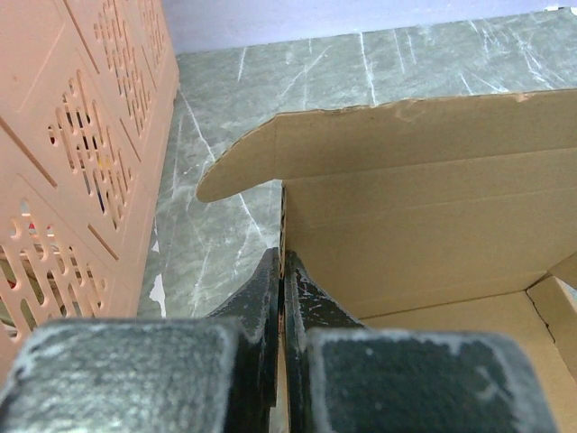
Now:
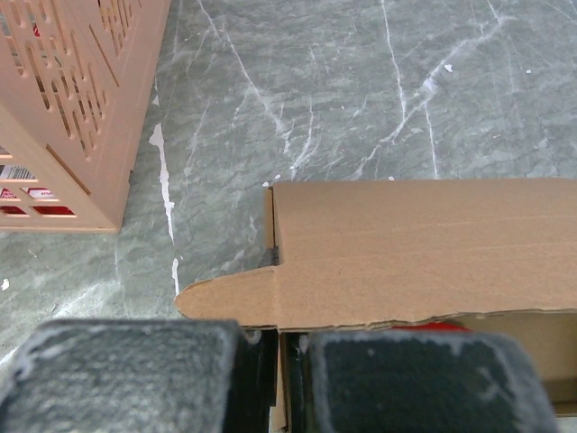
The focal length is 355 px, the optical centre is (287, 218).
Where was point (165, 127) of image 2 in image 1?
[166, 278]
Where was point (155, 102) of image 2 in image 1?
[155, 248]
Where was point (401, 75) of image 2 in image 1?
hidden
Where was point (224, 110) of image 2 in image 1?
[225, 254]
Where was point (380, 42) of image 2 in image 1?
hidden
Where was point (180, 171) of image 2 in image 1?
hidden
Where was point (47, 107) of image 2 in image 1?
hidden
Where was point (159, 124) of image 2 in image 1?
[159, 276]
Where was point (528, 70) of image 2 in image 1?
hidden
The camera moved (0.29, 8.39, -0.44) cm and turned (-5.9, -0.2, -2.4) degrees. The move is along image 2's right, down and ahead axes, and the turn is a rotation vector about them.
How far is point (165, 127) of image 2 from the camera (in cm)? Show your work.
Match in image 1: (166, 278)
Lens distortion: small
Corrected for the turn = (166, 278) rotated by (5.9, 0.2, 2.4) degrees = (167, 236)
Parallax in y = 236 − 127 = 109 px
Pixels from centre = 236 − 218 = 18 px
Depth = (focal length × move down − pixels from centre × move ahead) / parallax = (355 × 8.39 − 18 × (-0.44)) / 109 = (2978.45 − (-7.92)) / 109 = 2986.37 / 109 = 27.4 cm
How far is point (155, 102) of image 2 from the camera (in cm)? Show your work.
Match in image 1: (155, 248)
Lens distortion: small
Corrected for the turn = (155, 248) rotated by (5.9, 0.2, 2.4) degrees = (156, 206)
Parallax in y = 206 − 102 = 104 px
Pixels from centre = 206 − 218 = -12 px
Depth = (focal length × move down − pixels from centre × move ahead) / parallax = (355 × 8.39 − (-12) × (-0.44)) / 104 = (2978.45 − 5.28) / 104 = 2973.17 / 104 = 28.6 cm
